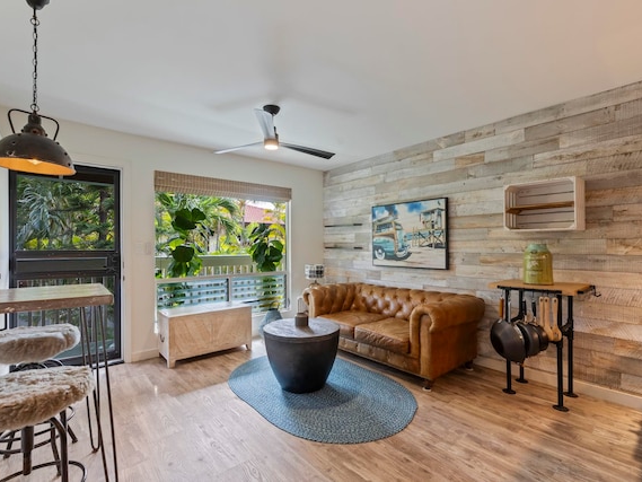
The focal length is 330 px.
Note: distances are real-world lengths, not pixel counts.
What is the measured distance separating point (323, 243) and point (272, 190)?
1.26 m

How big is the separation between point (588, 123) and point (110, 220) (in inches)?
189

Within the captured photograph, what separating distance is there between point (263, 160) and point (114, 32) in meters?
2.88

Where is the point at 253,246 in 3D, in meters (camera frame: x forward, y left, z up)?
(4.88, 1.00, -0.08)

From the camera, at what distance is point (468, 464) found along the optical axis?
6.46ft

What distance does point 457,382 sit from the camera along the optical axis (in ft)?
10.3

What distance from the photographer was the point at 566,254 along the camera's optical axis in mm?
2956

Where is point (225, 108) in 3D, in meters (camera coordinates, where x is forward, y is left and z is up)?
(3.04, 0.88, 1.21)

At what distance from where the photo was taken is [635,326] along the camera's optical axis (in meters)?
2.59

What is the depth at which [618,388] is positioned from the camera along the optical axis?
2674 millimetres

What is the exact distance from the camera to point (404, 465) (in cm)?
197

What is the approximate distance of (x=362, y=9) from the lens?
5.91 feet

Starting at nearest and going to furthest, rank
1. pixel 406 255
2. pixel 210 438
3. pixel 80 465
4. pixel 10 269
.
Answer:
pixel 80 465
pixel 210 438
pixel 10 269
pixel 406 255

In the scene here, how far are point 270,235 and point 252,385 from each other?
2494 mm

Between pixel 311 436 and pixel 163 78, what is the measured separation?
281cm

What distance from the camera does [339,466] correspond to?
77.1 inches

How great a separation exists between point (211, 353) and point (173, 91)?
9.29 ft

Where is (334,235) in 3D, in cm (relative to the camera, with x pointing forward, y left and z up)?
(532, -22, 9)

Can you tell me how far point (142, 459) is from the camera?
2.02 meters

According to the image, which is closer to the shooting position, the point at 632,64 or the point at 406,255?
the point at 632,64

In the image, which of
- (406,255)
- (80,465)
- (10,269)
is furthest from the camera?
(406,255)

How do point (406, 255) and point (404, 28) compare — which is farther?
point (406, 255)

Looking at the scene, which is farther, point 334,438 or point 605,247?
point 605,247
